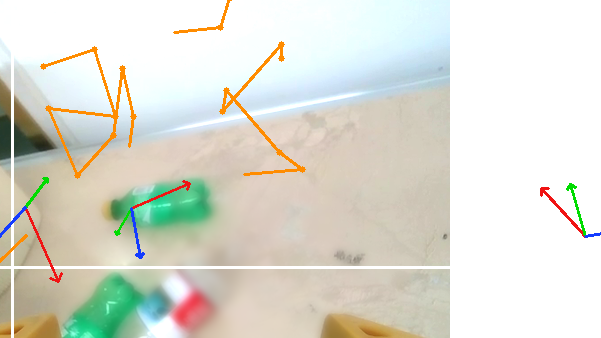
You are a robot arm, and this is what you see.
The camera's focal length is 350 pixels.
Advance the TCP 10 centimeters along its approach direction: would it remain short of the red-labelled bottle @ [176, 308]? yes
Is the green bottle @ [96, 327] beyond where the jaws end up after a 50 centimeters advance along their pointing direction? no
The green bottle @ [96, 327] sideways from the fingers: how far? 10.6 centimeters left
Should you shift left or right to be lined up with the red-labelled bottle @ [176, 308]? left
